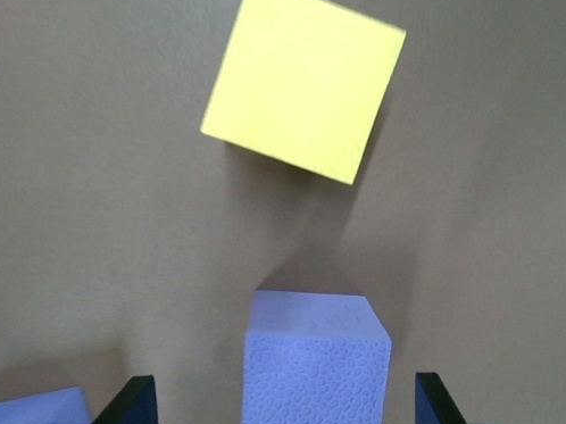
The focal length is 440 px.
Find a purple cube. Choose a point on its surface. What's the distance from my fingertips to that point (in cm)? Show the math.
Where the fingertips would meet: at (286, 381), depth ≈ 16.4 cm
Purple cube: at (313, 380), depth ≈ 17.2 cm
Ahead = object depth - fingertip depth = 17.2 - 16.4 = 0.8 cm
Right of the fingertips ≈ 1.0 cm
Down from the fingertips ≈ 0.3 cm
Total distance = √(ahead² + right² + down²) = √(0.8² + 1.0² + 0.3²) = 1.3 cm
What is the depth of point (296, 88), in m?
0.16
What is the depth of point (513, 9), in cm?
22.1
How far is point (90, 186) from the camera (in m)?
0.22
